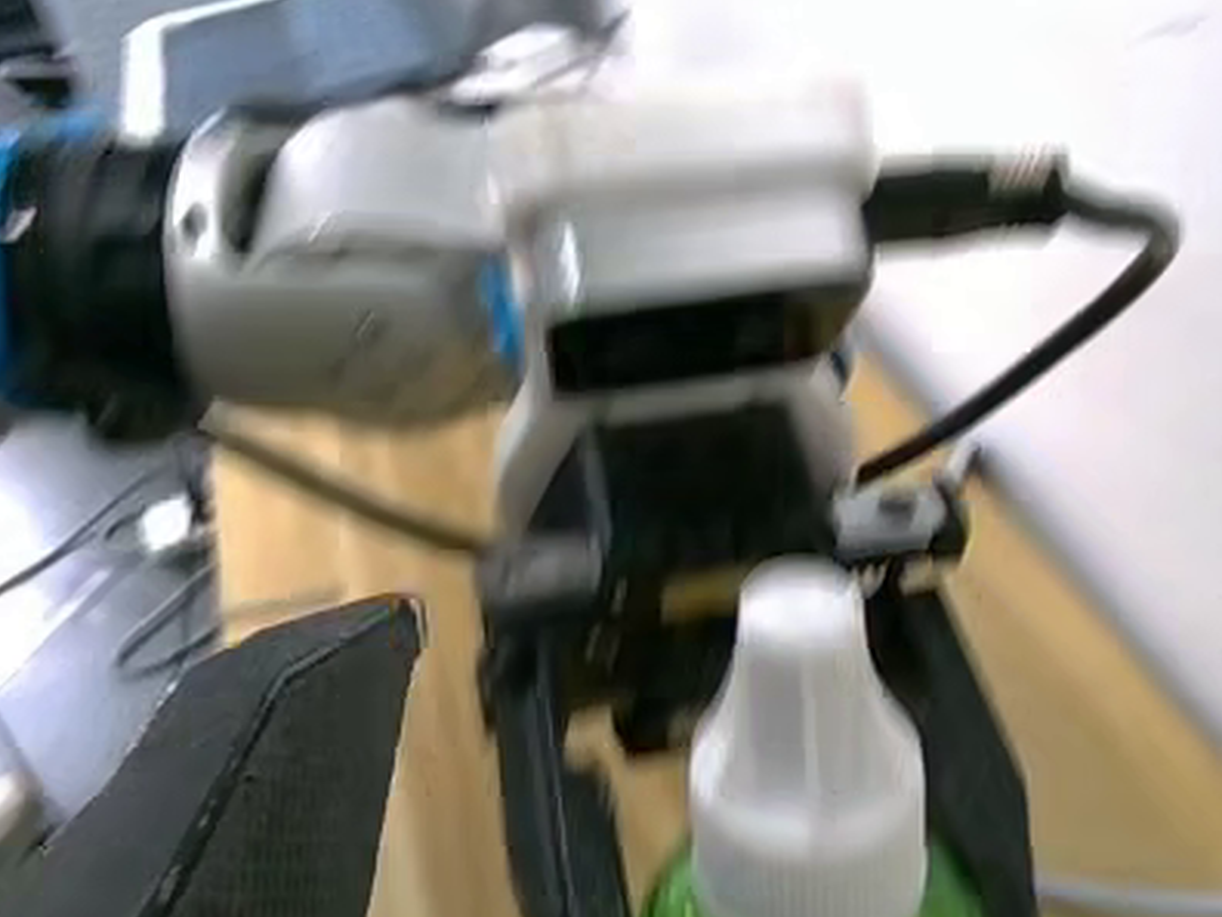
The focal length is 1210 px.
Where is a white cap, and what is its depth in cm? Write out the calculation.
Pixel: (810, 767)
Edge pixels: (689, 765), (921, 765)
Apparent size = 921 - 689 = 232 px
True size ≈ 2.5 cm
Distance from the camera = focal length × true size / apparent size = 1210 × 2.5 / 232 = 13.0 cm
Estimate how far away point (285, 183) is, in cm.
24.1
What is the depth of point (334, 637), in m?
0.089
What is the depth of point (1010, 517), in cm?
47.2
